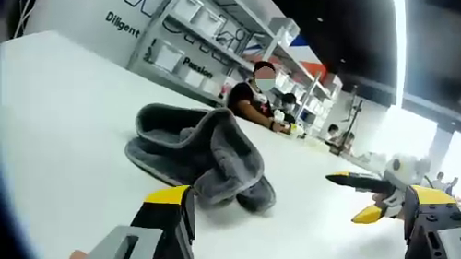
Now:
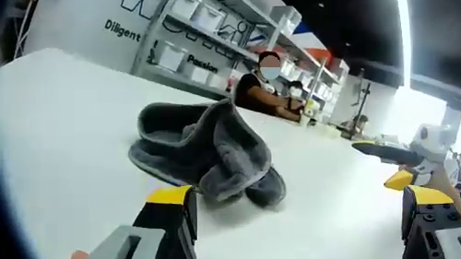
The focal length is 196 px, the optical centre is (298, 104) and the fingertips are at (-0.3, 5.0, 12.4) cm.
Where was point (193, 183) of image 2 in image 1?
[188, 184]
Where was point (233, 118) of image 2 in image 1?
[231, 126]
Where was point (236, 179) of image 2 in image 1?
[231, 183]
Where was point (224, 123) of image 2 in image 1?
[222, 129]
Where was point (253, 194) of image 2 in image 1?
[243, 199]
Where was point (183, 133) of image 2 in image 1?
[181, 135]
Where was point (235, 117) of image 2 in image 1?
[233, 125]
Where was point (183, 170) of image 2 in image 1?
[178, 170]
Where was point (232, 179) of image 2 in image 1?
[228, 183]
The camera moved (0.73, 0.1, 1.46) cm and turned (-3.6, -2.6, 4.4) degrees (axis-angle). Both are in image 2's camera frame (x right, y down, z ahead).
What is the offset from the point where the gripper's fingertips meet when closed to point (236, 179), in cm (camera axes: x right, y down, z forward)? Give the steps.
In image 1: (231, 183)
Lens distortion: significant, but it mostly cancels in the depth
Without the rotation = (231, 183) rotated by (3.6, 2.6, -4.4) degrees = (248, 172)
Shift in x = 248 - 236 = 12 px
Pixels from centre = 248 - 298 = -50 px
Depth = (focal length * move right - pixels from centre * move ahead) / shift = (196 * 0.73 - (-50) * 1.46) / 12 = (143.08 - (-73)) / 12 = 216.08 / 12 = 18.0 cm
Right of the camera: about -6.3 cm
Down from the camera: about 7.6 cm
From the fingertips = (right, down, depth) - fingertips = (-6.3, 7.6, 18.0) - (-0.3, 5.0, 12.4) = (-6.0, 2.6, 5.6) cm
Is that point where the fingertips would close? no
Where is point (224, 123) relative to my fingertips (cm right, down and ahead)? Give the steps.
In image 1: (222, 129)
Lens distortion: small
Without the rotation = (222, 129) rotated by (3.6, 2.6, -4.4) degrees = (234, 122)
Shift in x = 234 - 224 = 10 px
Pixels from centre = 234 - 298 = -64 px
Depth = (focal length * move right - pixels from centre * move ahead) / shift = (196 * 0.73 - (-64) * 1.46) / 10 = (143.08 - (-93.44)) / 10 = 236.52 / 10 = 23.7 cm
Right of the camera: about -9.4 cm
Down from the camera: about 2.4 cm
From the fingertips = (right, down, depth) - fingertips = (-9.4, 2.4, 23.7) - (-0.3, 5.0, 12.4) = (-9.1, -2.6, 11.3) cm
Is that point where the fingertips would close? no
